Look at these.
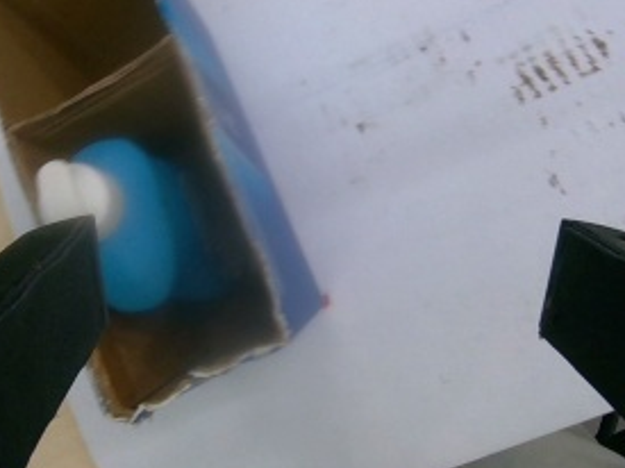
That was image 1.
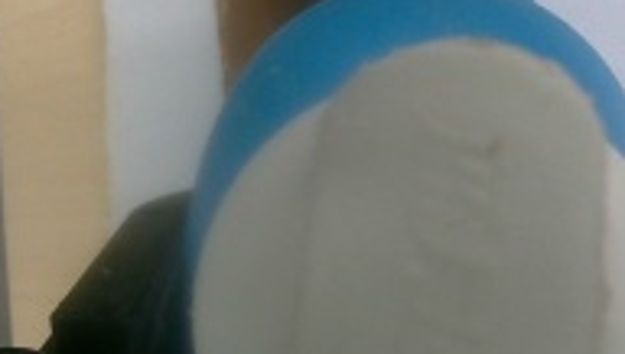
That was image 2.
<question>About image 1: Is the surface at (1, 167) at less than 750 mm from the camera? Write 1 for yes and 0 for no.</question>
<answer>1</answer>
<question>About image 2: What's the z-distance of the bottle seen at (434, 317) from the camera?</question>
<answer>Approximately 63 mm</answer>
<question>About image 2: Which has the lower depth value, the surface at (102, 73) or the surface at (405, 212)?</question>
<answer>The surface at (405, 212)</answer>
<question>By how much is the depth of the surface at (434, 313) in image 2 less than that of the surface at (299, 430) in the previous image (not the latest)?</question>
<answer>312 mm</answer>
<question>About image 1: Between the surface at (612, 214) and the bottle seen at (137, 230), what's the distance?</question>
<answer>Approximately 326 mm</answer>
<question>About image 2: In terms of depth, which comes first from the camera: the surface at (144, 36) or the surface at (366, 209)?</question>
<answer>The surface at (366, 209)</answer>
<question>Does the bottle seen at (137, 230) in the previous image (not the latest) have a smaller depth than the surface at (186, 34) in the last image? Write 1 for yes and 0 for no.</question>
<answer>1</answer>
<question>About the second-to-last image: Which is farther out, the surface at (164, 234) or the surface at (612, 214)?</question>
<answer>The surface at (612, 214)</answer>
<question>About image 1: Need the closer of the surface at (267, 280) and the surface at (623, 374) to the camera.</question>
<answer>The surface at (623, 374)</answer>
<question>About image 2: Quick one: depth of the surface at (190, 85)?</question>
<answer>Approximately 419 mm</answer>
